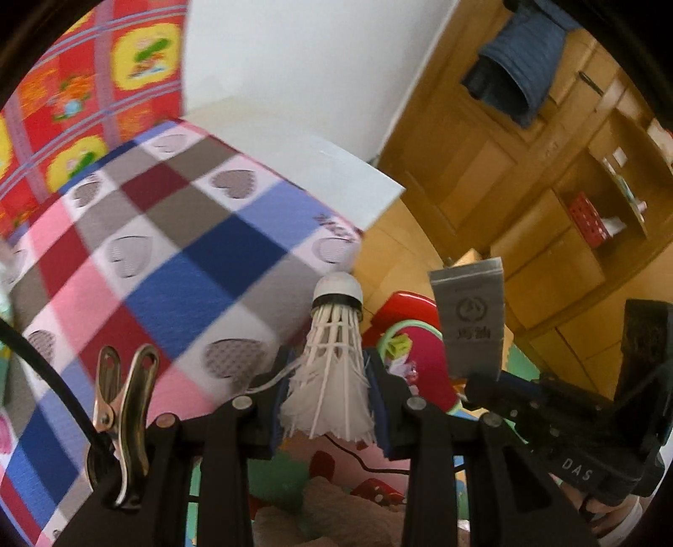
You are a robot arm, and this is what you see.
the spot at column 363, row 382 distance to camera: 95 mm.
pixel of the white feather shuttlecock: column 335, row 354
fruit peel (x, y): Not found.
